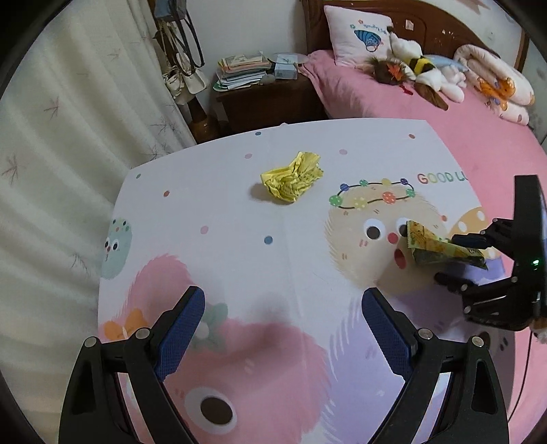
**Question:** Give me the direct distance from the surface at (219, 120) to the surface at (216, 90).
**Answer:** 37.6 cm

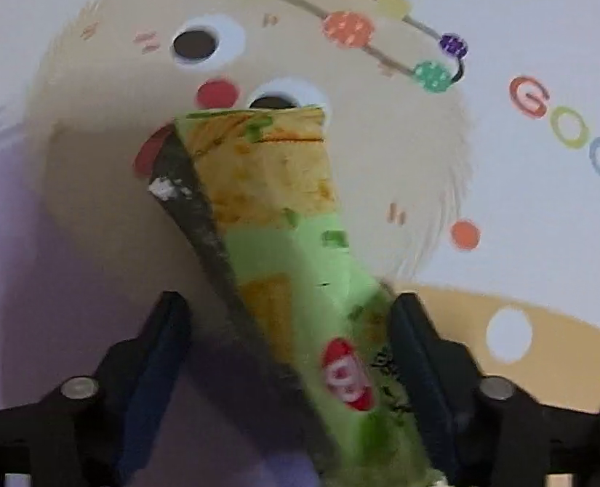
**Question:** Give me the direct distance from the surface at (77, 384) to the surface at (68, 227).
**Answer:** 7.8 cm

